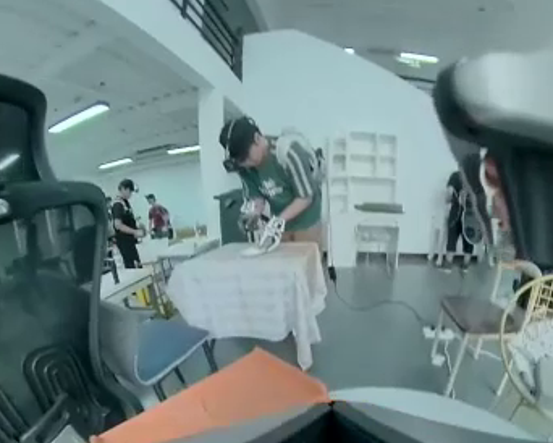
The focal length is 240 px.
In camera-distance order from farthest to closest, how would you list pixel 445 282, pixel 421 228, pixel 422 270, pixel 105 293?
1. pixel 421 228
2. pixel 422 270
3. pixel 445 282
4. pixel 105 293

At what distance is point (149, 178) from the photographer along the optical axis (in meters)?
5.036

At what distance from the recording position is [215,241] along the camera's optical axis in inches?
107.10

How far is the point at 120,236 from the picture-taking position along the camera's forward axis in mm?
2789

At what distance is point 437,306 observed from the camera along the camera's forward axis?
180.4 cm

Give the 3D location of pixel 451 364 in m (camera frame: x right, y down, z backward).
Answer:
(1.045, 0.825, -1.037)

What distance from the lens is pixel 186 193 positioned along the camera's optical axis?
16.172 feet

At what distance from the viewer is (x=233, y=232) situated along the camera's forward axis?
2.522m

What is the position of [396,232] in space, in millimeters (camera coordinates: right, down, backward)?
(1621, 88, -3072)

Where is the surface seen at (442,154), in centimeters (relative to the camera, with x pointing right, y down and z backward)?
(234.8, -112.1, -313.7)

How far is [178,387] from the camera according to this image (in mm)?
1085

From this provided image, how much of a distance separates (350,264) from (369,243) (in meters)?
0.399

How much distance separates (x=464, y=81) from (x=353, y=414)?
14.0 cm

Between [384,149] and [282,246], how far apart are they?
8.584 feet

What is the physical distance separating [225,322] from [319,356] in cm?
72.6

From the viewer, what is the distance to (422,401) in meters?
0.240

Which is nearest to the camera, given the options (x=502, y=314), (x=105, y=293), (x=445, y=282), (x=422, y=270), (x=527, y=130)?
(x=527, y=130)

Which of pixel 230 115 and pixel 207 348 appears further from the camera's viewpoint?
pixel 230 115

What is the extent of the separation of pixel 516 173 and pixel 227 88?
3553 mm

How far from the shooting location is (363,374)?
113.9cm

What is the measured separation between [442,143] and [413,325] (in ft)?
9.518

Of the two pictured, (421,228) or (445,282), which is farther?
(421,228)

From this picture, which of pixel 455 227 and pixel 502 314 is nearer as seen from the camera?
pixel 502 314
